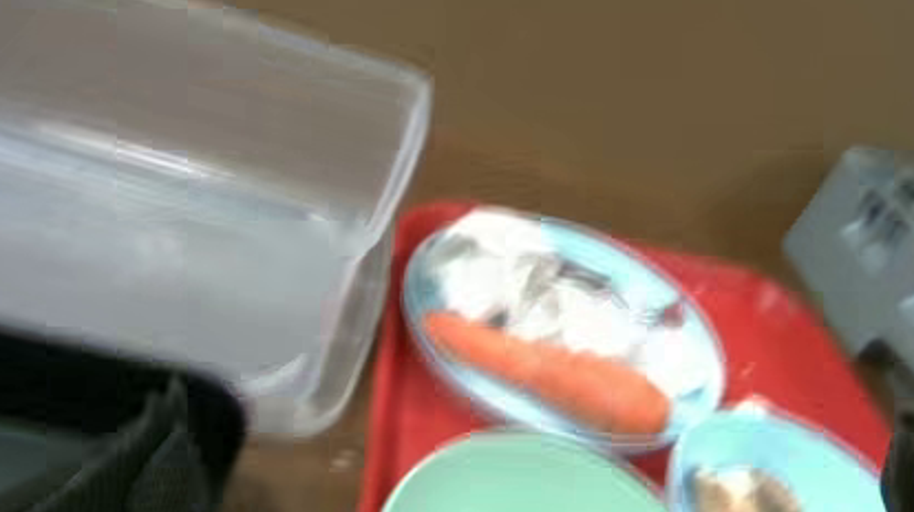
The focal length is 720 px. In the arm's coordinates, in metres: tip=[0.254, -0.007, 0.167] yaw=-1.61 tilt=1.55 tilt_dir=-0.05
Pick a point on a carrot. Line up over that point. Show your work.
Carrot: at (541, 365)
Spot straight below the gripper: below the picture
Offset right in the picture ≈ 0.055 m
Offset up in the picture ≈ 0.205 m
Picture right, in the arm's axes = (cos(yaw), sin(yaw)) = (cos(-1.61), sin(-1.61)) = (-0.039, -0.999)
Picture up, in the arm's axes = (-sin(yaw), cos(yaw)) = (0.999, -0.039)
Move = offset right × picture right + offset up × picture up = 0.055 × (-0.039, -0.999) + 0.205 × (0.999, -0.039) = (0.203, -0.063) m
Goal = tip + move = (0.254, -0.007) + (0.203, -0.063) = (0.457, -0.070) m
Distance to move = √(0.203² + (-0.063)²) = 0.213 m
Already lined up (within 0.02 m)? 0.213 ≥ 0.02, so no
